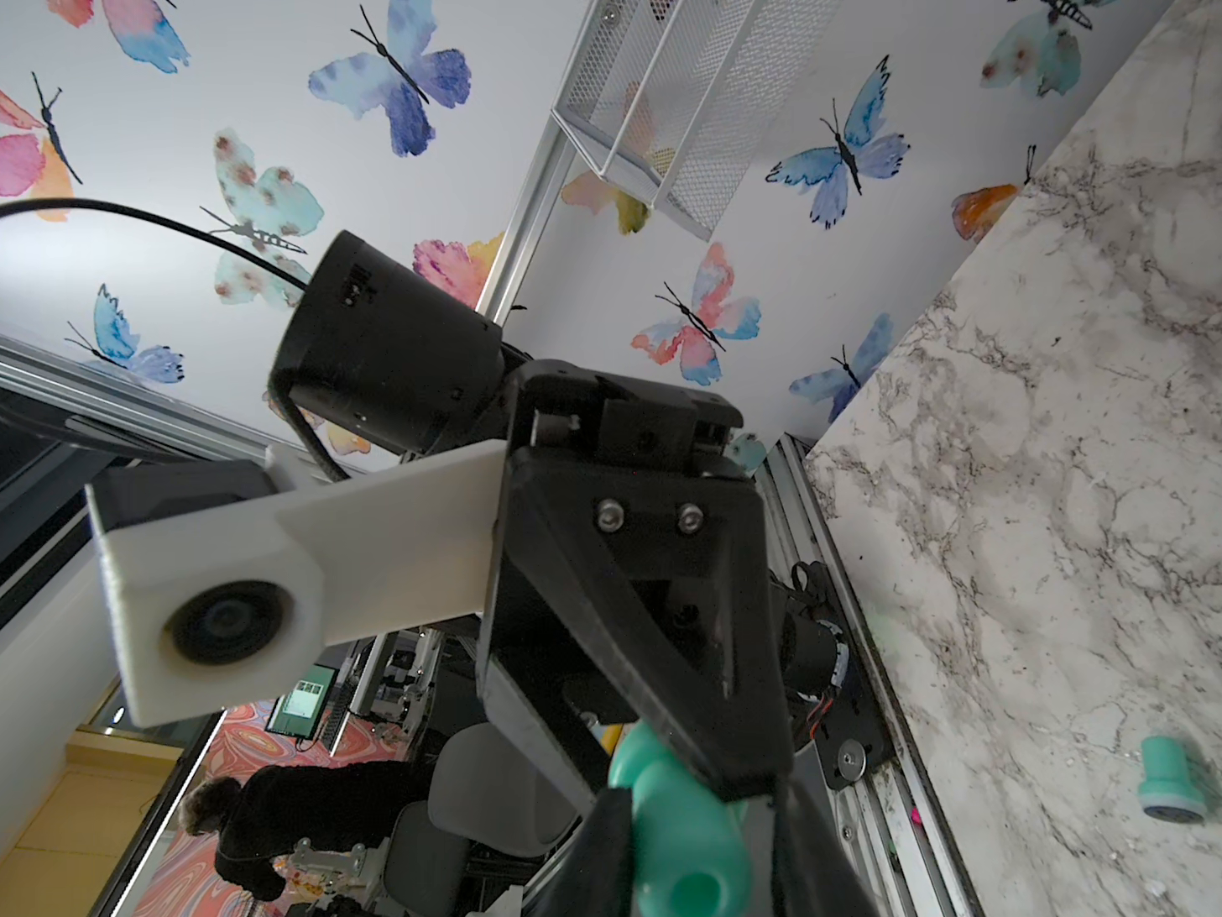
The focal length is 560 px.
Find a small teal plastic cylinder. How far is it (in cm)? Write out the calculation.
Pixel: (692, 858)
Edge pixels: (634, 843), (741, 818)
Apparent size = √((741 − 634)² + (843 − 818)²) = 110 px
Real size ≈ 1.7 cm
Depth = focal length × real size ÷ apparent size = 560 × 1.7 ÷ 110 = 8.7 cm
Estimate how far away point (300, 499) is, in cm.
11.8
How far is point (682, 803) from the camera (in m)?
0.088
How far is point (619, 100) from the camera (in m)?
0.484
